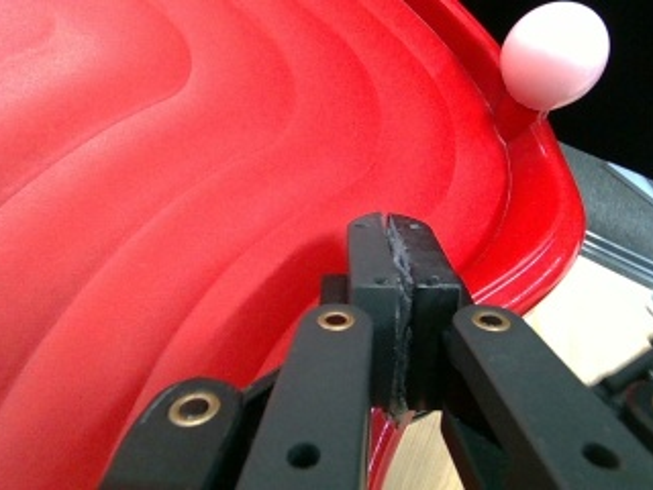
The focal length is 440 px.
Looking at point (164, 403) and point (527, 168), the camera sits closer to point (164, 403).
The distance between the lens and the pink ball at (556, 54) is 5 inches.
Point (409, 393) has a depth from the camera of 3 inches.
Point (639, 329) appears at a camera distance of 18 inches.
